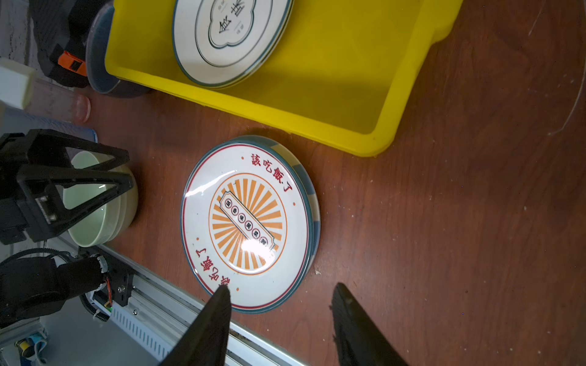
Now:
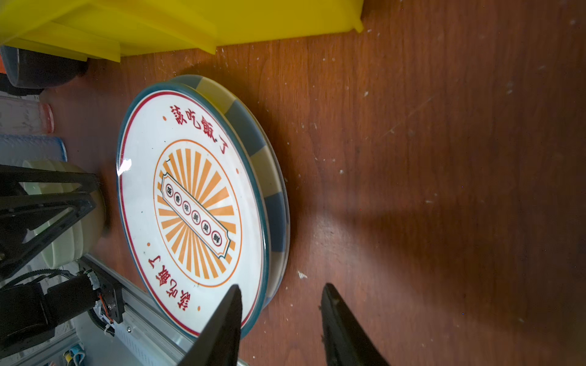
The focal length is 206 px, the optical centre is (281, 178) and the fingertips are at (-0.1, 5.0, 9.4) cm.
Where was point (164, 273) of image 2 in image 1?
[208, 262]
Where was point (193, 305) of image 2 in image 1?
[232, 286]
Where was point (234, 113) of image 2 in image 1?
[298, 170]
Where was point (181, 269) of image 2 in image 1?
[223, 260]
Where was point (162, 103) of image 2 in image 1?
[246, 150]
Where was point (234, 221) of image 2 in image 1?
[281, 232]
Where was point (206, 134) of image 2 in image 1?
[274, 177]
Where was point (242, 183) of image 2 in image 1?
[296, 211]
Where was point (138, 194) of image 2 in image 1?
[198, 200]
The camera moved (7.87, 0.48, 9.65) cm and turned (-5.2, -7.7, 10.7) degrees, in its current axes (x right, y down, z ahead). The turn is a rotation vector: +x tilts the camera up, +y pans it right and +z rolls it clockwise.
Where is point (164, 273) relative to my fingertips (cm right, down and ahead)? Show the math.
Match in image 1: (208, 262)
Lens distortion: small
With the camera's turn undone = (208, 262) rotated by (5.2, 7.7, -10.7) degrees = (254, 247)
Parallax in x = 254 - 164 = 90 px
Pixels from centre = 254 - 281 = -27 px
Depth = (focal length * move right - pixels from centre * move ahead) / parallax = (206 * 7.87 - (-27) * 9.65) / 90 = (1621.22 - (-260.55)) / 90 = 1881.77 / 90 = 20.9 cm
Right of the camera ~ -11.8 cm
Down from the camera ~ 9.0 cm
Offset = (right, down, depth) - fingertips = (-11.8, 9.0, 20.9) - (-0.1, 5.0, 9.4) = (-11.7, 4.0, 11.5) cm
Would the fingertips close on that exact spot? no
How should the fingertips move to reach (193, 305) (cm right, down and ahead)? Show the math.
Match in image 1: (232, 286)
Lens distortion: small
With the camera's turn undone = (232, 286) rotated by (5.2, 7.7, -10.7) degrees = (280, 266)
Parallax in x = 280 - 193 = 87 px
Pixels from centre = 280 - 281 = -1 px
Depth = (focal length * move right - pixels from centre * move ahead) / parallax = (206 * 7.87 - (-1) * 9.65) / 87 = (1621.22 - (-9.65)) / 87 = 1630.87 / 87 = 18.7 cm
Right of the camera ~ -7.9 cm
Down from the camera ~ 10.8 cm
Offset = (right, down, depth) - fingertips = (-7.9, 10.8, 18.7) - (-0.1, 5.0, 9.4) = (-7.8, 5.8, 9.3) cm
Would the fingertips close on that exact spot? no
